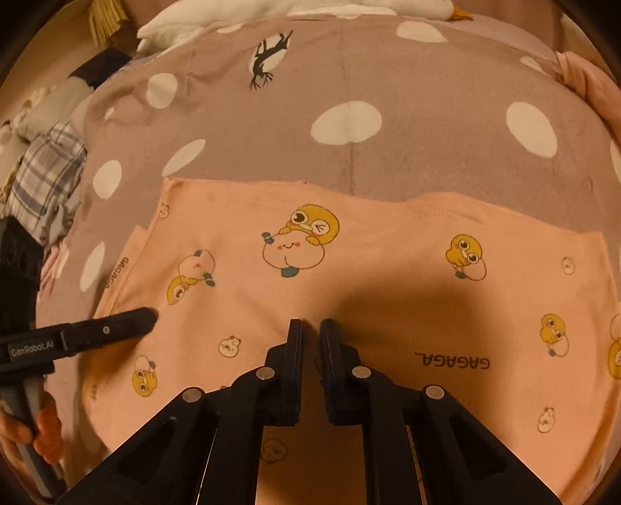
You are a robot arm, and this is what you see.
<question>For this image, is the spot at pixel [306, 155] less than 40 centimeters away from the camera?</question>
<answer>yes</answer>
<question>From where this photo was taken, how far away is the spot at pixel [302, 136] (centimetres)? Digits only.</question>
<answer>18.2</answer>
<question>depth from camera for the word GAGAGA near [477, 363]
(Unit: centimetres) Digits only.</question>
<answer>8.2</answer>
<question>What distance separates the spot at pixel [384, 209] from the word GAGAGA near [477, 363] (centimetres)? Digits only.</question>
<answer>9.5</answer>
